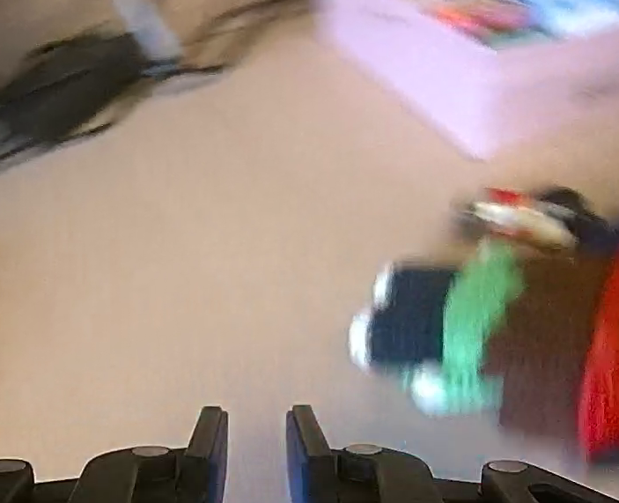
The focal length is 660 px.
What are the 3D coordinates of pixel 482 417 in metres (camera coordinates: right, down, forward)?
(0.070, 0.065, 0.253)

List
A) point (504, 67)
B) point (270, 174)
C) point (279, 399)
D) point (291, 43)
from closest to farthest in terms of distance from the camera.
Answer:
point (279, 399)
point (504, 67)
point (270, 174)
point (291, 43)

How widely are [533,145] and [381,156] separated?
9.4 centimetres

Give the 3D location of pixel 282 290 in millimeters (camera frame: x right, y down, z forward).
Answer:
(-13, 18, 311)

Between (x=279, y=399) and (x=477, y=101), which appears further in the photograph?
(x=477, y=101)

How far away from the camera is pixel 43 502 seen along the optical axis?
83 millimetres

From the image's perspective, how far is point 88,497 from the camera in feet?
0.264

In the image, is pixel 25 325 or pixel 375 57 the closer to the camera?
pixel 25 325

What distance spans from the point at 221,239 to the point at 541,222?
15.9 cm

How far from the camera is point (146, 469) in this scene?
0.309 feet

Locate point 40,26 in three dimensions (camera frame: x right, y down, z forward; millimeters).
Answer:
(-194, -165, 435)

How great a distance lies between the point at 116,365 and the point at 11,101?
226 mm

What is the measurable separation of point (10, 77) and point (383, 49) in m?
0.270

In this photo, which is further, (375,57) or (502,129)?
(375,57)

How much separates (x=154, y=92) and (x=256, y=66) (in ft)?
0.255

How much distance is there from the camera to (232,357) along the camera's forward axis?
0.927 ft

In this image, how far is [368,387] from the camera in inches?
10.53

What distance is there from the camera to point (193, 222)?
0.350m

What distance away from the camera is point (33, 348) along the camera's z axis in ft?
0.950

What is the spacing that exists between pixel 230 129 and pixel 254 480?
0.802ft

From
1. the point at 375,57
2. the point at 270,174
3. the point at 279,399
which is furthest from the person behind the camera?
the point at 375,57

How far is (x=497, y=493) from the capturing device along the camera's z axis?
86 mm

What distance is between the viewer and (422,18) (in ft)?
1.197
